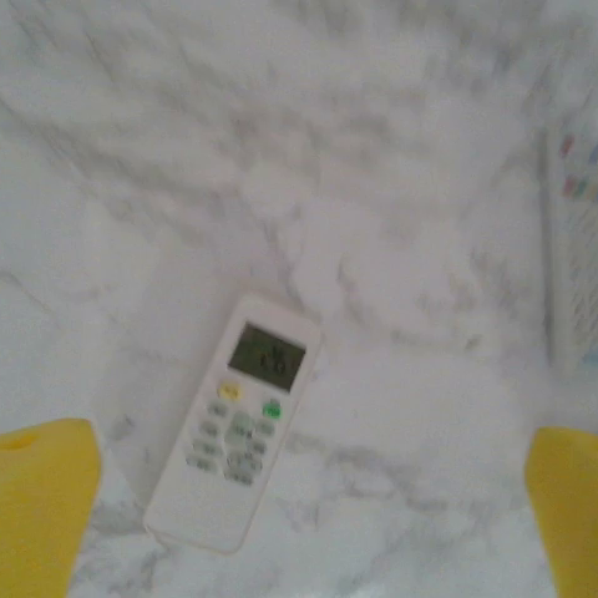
### Lateral offset, tool tip to the white remote control @ (x=212, y=485)? Reply in plain English.
To be in line with the white remote control @ (x=212, y=485), the fingertips should slide 5.4 cm left.

### For this image, determine the depth of the white remote control @ (x=212, y=485). Reply in plain English.
The white remote control @ (x=212, y=485) lies at roughly 26.0 cm from the camera.

### From what the wrist cam shows, up or down to be dead-on the white remote control @ (x=212, y=485)? Reply in plain English.
The gripper, to aim squarely at the white remote control @ (x=212, y=485), must move in the image down.

